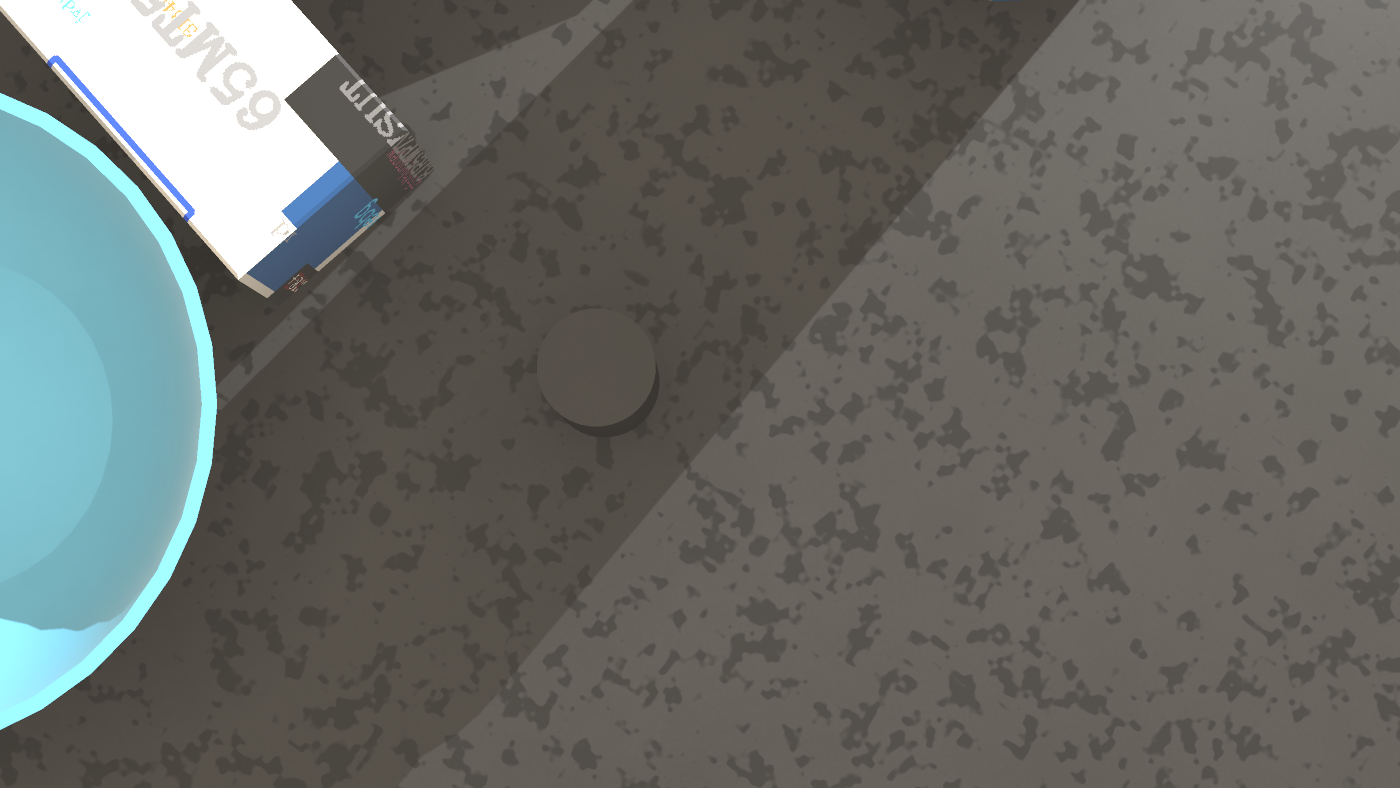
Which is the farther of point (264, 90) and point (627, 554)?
point (627, 554)

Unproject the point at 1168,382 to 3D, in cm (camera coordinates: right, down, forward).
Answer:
(10.2, -0.3, 41.8)

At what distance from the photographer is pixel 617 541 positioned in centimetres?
41.5

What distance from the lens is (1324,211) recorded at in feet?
1.383

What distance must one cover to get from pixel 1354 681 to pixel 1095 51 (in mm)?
148

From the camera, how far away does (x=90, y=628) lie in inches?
15.22

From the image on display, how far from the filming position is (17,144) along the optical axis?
1.290 feet

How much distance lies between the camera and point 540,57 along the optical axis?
425 millimetres

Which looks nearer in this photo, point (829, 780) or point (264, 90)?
point (264, 90)

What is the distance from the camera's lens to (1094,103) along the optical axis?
1.391 ft

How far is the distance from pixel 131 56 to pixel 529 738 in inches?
6.44

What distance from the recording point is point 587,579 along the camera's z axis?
0.415 m

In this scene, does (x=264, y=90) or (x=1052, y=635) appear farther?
(x=1052, y=635)

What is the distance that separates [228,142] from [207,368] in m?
0.046

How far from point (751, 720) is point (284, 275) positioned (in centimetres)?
13.7

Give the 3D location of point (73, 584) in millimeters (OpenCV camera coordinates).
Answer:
(-131, 40, 402)

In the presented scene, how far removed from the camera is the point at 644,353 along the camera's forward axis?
0.387 metres

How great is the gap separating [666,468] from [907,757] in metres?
0.081

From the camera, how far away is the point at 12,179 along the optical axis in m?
0.403

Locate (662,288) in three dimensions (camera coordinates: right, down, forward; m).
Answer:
(-0.008, -0.023, 0.421)

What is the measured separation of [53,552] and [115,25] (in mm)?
113
